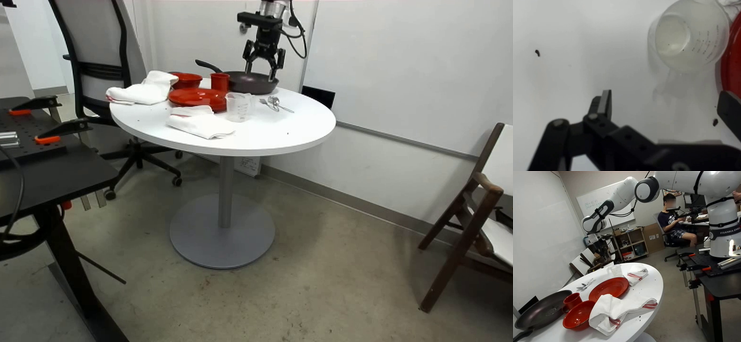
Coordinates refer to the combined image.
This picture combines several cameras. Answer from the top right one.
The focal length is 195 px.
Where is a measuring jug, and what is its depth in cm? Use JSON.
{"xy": [692, 40], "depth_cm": 29.3}
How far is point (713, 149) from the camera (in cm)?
9.4
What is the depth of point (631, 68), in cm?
29.9
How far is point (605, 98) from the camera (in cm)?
14.1
